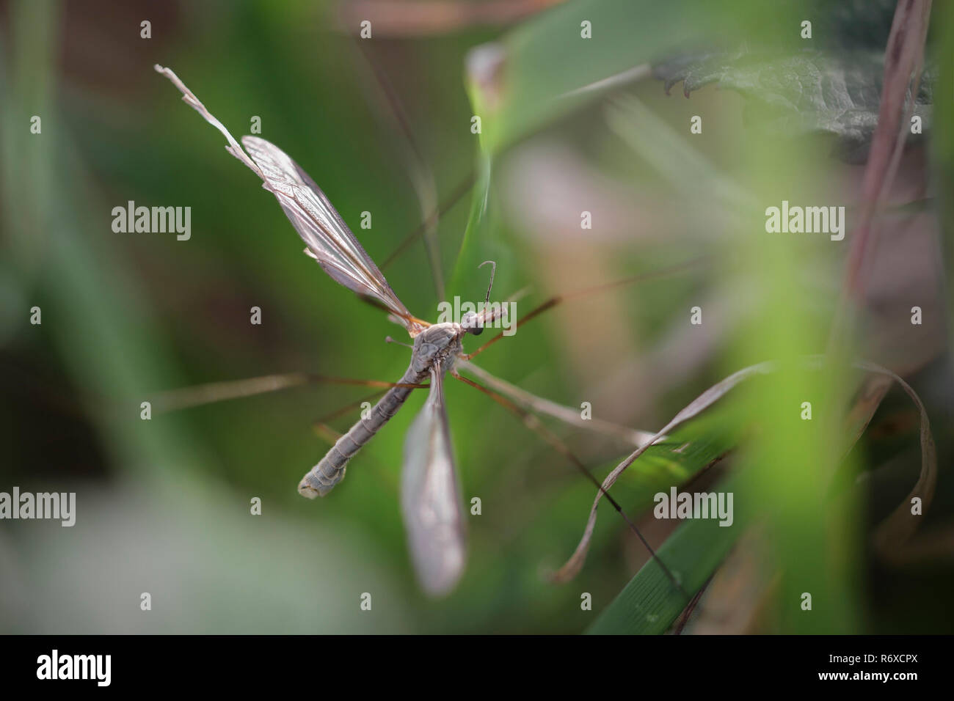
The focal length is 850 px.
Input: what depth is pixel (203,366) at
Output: 8.2cm
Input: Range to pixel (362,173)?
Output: 8.0cm
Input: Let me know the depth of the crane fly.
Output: 6.4cm
